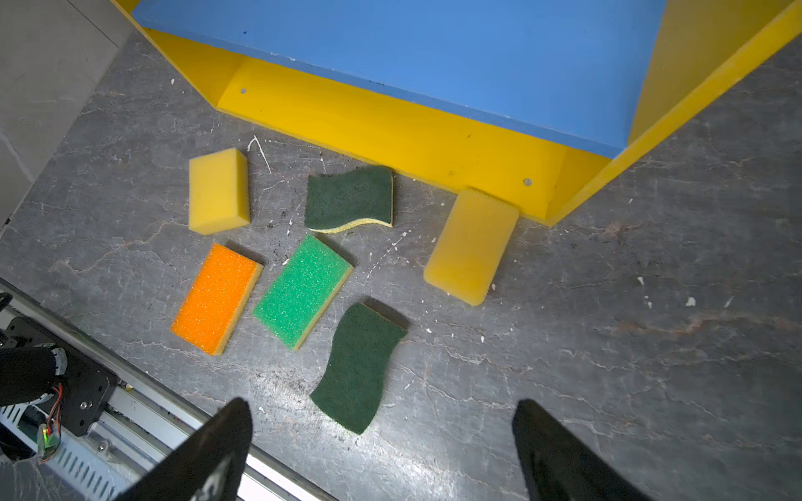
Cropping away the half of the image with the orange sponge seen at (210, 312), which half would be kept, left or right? right
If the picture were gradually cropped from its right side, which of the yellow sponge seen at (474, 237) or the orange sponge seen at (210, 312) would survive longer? the orange sponge
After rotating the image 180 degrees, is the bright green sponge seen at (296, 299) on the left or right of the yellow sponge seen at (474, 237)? right
